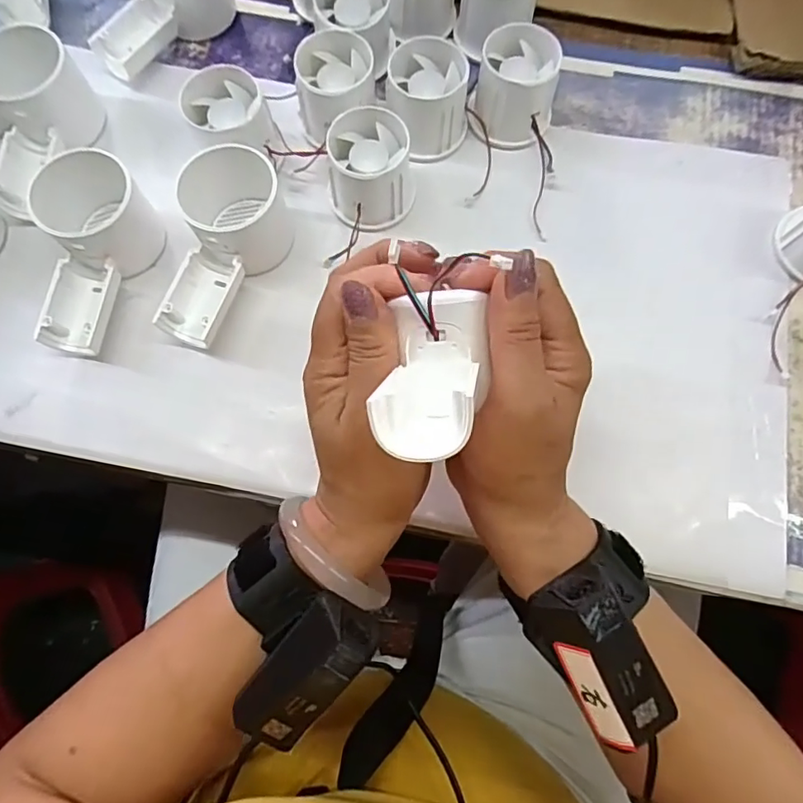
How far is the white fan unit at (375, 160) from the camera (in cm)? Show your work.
Endpoints: (370, 105), (370, 231)
True size ≈ 8.1 cm
Size in pixels = 231 - 105 = 126 px
Focal length ≈ 540 px
Distance from the camera = focal length × true size / size in pixels = 540 × 8.1 / 126 = 34.7 cm
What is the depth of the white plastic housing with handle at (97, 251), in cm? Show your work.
Endpoints: (86, 147), (96, 355)
True size ≈ 12.8 cm
Size in pixels = √((96 - 86)² + (355 - 147)²) = 208 px
Distance from the camera = focal length × true size / size in pixels = 540 × 12.8 / 208 = 33.2 cm
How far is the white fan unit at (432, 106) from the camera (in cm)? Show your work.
Endpoints: (429, 35), (425, 162)
True size ≈ 8.5 cm
Size in pixels = √((429 - 425)² + (162 - 35)²) = 127 px
Distance from the camera = focal length × true size / size in pixels = 540 × 8.5 / 127 = 36.1 cm
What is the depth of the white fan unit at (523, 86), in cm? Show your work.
Endpoints: (527, 23), (506, 149)
True size ≈ 8.6 cm
Size in pixels = √((527 - 506)² + (149 - 23)²) = 128 px
Distance from the camera = focal length × true size / size in pixels = 540 × 8.6 / 128 = 36.3 cm
